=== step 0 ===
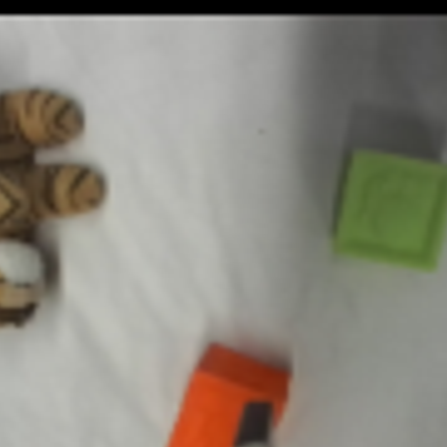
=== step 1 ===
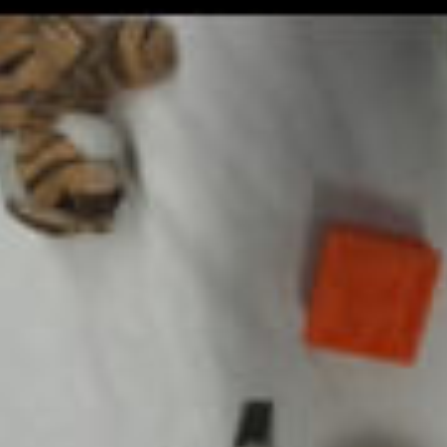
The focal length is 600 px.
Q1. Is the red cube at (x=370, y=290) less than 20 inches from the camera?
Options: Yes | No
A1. Yes

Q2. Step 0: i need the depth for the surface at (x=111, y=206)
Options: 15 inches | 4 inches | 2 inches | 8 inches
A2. 15 inches

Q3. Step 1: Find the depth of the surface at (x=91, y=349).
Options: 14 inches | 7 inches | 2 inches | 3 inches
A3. 14 inches

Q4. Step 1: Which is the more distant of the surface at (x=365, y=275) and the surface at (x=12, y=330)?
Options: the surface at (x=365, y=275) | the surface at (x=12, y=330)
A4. the surface at (x=12, y=330)

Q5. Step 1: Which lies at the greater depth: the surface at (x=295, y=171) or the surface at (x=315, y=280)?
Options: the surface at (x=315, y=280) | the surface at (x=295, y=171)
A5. the surface at (x=295, y=171)

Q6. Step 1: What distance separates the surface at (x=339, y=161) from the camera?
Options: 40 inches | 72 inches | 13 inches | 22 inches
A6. 13 inches

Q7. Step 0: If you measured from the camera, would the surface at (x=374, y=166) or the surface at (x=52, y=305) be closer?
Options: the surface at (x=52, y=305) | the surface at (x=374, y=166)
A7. the surface at (x=374, y=166)

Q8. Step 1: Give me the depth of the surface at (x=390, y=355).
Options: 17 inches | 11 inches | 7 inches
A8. 11 inches

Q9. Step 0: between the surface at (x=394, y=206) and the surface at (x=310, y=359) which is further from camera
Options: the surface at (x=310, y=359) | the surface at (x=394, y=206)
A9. the surface at (x=310, y=359)

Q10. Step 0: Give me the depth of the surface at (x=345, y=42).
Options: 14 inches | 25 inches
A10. 14 inches

